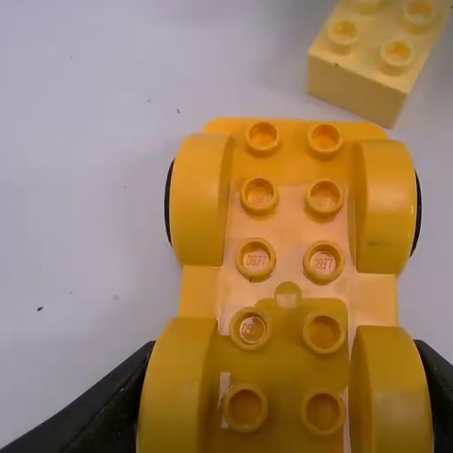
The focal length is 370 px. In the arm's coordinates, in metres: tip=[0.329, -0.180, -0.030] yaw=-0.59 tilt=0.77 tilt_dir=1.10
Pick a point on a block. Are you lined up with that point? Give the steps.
Block: pixel (370, 51)
Where the gripper would land if lowered vertically: (282, 362)
Offset right in the picture ≈ 0.029 m
Offset up in the picture ≈ 0.087 m
Picture right, in the arm's axes = (cos(yaw), sin(yaw)) = (cos(-0.59), sin(-0.59)) = (0.831, -0.556)
Picture up, in the arm's axes = (-sin(yaw), cos(yaw)) = (0.556, 0.831)
Move = offset right * picture right + offset up * picture up = 0.029 * (0.831, -0.556) + 0.087 * (0.556, 0.831) = (0.072, 0.056) m
New position = tip + move = (0.329, -0.180) + (0.072, 0.056) = (0.401, -0.124) m
Distance to move = sqrt(0.072^2 + 0.056^2) = 0.091 m
Lined up (within 0.02 m)? 0.091 >= 0.02, so no
